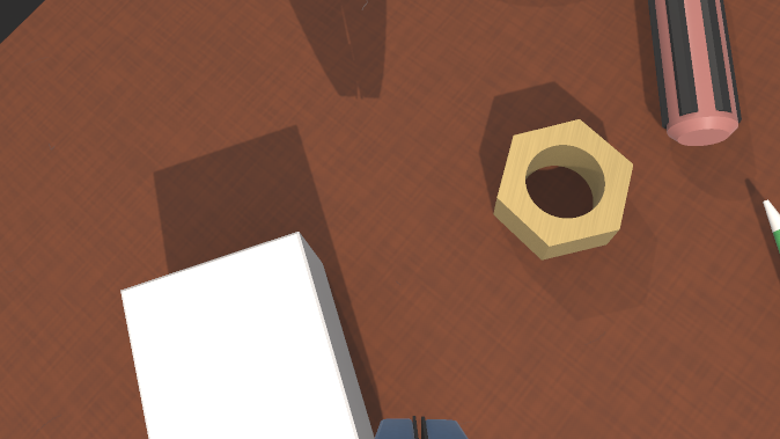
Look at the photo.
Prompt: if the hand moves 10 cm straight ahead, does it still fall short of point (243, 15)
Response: Yes.

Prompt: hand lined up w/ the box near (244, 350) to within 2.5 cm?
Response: No.

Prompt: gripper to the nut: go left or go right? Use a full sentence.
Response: In the photo, the nut is found to the right of the gripper.

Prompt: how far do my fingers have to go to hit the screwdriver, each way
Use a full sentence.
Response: The three-part move needed to put the fingertips on the screwdriver is 9.8 cm to the right, 7.8 cm up and 12.4 cm forward.

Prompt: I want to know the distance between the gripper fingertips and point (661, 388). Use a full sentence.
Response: The separation between the fingertips and point (661, 388) measures 12.8 cm.

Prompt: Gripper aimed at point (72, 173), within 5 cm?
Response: No.

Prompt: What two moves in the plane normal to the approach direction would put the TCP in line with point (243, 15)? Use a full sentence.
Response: Lining up the fingers on point (243, 15) means moving them 6.0 cm to the left and 8.6 cm up.

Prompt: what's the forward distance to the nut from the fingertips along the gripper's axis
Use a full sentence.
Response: Projected onto the approach axis, the distance from the fingertips to the nut comes to 11.7 cm.

